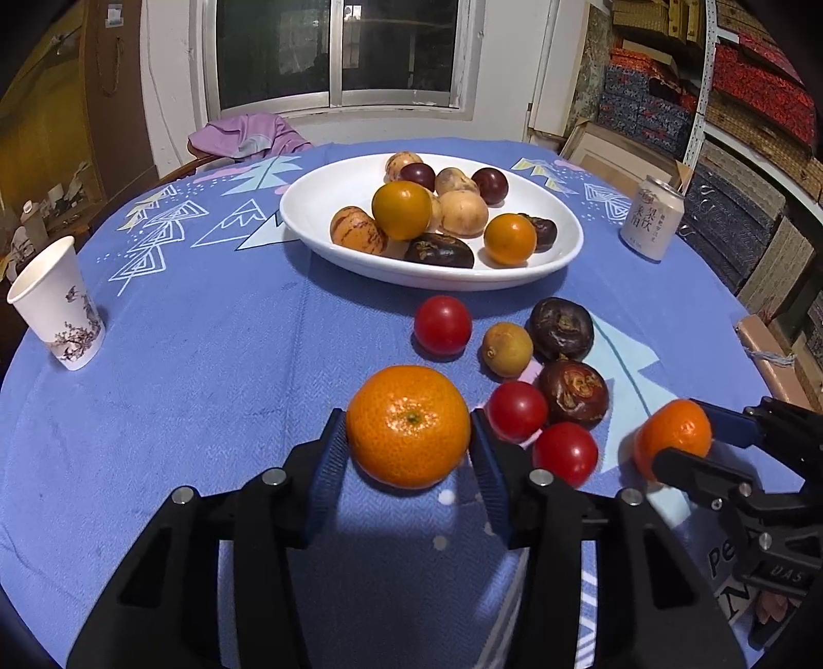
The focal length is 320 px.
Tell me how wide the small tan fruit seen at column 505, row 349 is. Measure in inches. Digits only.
1.1
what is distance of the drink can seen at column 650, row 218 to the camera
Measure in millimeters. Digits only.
251
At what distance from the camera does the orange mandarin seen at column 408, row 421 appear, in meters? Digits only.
0.100
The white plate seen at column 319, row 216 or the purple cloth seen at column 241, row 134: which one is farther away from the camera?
purple cloth
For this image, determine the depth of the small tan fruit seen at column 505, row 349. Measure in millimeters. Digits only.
151
